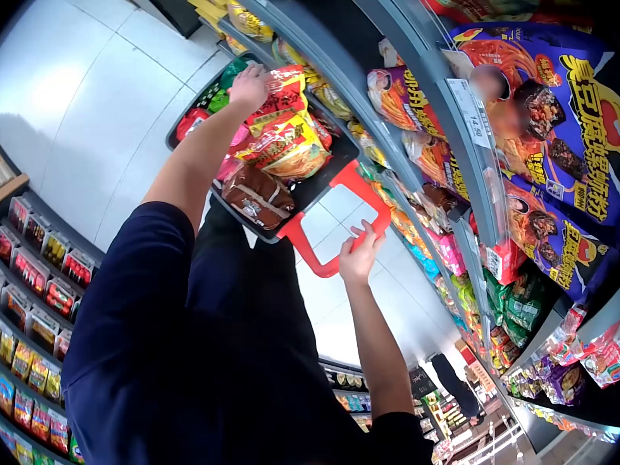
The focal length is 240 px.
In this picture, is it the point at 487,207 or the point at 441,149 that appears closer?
the point at 487,207

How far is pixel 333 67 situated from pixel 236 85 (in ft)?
0.702

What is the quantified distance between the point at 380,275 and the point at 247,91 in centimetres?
181.2

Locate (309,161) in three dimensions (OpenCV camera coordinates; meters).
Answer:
(-0.002, -0.199, 0.651)

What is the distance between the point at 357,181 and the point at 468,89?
0.408m

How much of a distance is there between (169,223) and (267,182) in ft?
1.497

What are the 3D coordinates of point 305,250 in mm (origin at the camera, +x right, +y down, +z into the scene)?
(-12, 45, 583)

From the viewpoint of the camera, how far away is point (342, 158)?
0.676 meters

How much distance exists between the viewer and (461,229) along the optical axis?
522 mm

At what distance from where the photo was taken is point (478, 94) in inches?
6.90

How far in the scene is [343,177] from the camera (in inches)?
24.77

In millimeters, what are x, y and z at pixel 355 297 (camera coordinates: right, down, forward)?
(90, 129, 457)

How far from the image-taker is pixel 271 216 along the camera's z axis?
2.163 feet

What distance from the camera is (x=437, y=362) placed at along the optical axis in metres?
3.384

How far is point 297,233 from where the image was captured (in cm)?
64.6

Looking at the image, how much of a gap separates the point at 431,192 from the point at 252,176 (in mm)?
485

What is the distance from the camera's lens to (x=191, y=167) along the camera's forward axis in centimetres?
24.7

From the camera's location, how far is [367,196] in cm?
54.5

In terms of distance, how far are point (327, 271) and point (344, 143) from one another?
37.6 cm
